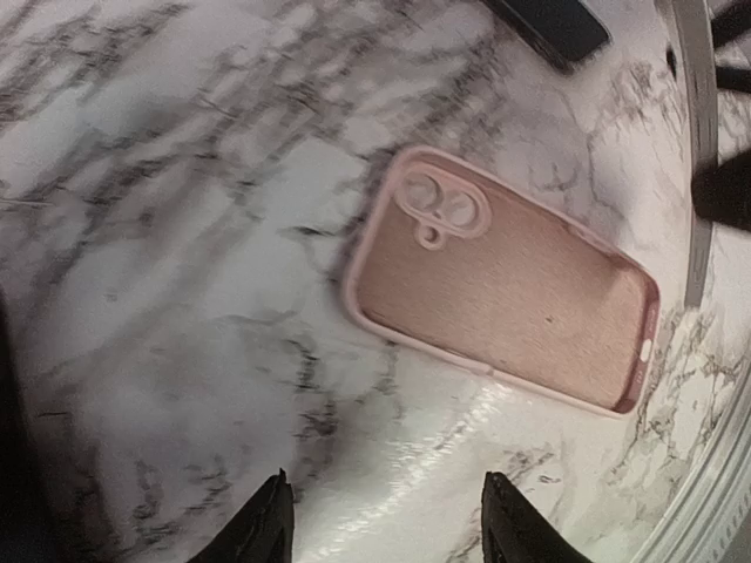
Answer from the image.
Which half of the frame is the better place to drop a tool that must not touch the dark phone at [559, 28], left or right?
left
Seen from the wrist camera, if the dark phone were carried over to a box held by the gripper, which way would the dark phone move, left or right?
left
